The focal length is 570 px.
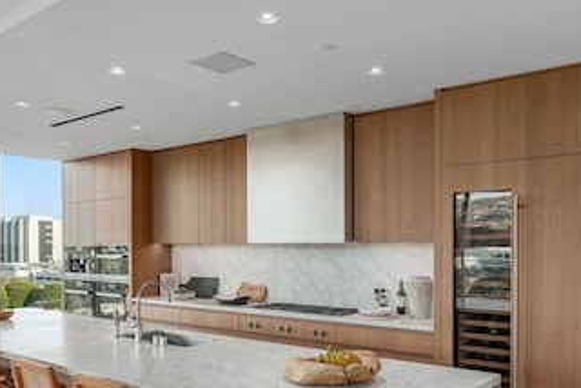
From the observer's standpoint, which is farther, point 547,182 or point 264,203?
point 264,203

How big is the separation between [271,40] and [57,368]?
204 cm

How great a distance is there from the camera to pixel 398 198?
4.62 meters

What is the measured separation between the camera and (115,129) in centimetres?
549

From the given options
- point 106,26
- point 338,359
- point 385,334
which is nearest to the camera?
point 338,359

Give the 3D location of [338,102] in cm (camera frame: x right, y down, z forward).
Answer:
(38, -70, 456)

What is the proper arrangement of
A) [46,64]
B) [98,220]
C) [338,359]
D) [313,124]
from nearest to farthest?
[338,359], [46,64], [313,124], [98,220]

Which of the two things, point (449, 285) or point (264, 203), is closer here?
point (449, 285)

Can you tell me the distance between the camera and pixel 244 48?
333 cm

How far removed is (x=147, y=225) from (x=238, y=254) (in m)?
1.21

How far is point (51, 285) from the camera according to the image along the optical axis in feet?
24.0

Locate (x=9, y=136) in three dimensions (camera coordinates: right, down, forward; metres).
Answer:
(-2.79, -0.55, 5.70)

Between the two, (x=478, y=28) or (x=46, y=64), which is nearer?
(x=478, y=28)

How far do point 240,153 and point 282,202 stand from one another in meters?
0.87

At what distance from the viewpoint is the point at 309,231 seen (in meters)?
5.01

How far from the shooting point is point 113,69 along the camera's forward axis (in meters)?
3.70

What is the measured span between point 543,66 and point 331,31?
4.67 ft

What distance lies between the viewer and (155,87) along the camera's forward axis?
4124 millimetres

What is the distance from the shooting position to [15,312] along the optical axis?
15.5 ft

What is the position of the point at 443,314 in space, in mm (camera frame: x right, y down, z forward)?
(1073, 851, 3915)

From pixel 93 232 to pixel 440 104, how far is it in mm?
4559

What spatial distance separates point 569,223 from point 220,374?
7.73 feet

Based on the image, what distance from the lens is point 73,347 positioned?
3096mm
